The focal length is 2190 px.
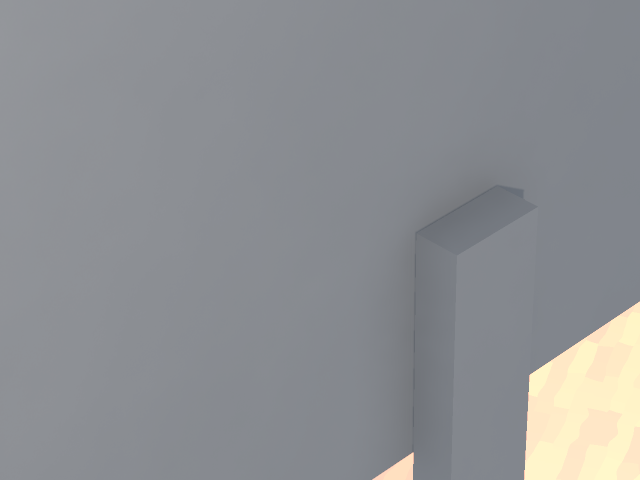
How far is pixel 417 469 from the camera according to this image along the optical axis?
1.07 m

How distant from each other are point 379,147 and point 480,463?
196mm

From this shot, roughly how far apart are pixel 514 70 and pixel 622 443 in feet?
1.23

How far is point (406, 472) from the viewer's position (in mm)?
1284

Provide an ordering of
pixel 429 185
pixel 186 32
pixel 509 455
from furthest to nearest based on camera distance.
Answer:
pixel 509 455 → pixel 429 185 → pixel 186 32

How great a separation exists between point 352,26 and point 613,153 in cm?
23.2

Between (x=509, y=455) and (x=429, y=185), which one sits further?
(x=509, y=455)

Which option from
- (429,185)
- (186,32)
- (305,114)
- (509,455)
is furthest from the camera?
(509,455)

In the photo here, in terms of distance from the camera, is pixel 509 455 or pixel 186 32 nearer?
pixel 186 32

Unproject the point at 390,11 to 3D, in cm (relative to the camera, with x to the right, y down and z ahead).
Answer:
(2.9, -9.5, 91.6)

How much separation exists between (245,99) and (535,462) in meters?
0.48

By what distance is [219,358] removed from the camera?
0.93 meters

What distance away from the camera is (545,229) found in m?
1.07

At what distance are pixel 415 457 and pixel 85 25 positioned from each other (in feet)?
1.16

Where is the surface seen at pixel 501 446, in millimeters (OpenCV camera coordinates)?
(89, 101, 1073)

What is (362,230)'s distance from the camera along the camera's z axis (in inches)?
37.99

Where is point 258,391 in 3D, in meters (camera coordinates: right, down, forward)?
(-0.027, 0.066, 0.959)

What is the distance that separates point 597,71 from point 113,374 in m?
0.30

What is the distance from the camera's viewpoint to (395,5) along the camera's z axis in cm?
91.7

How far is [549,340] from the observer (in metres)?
1.12

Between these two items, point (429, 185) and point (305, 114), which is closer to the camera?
point (305, 114)

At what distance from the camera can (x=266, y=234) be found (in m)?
0.92

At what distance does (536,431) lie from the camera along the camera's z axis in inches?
51.69
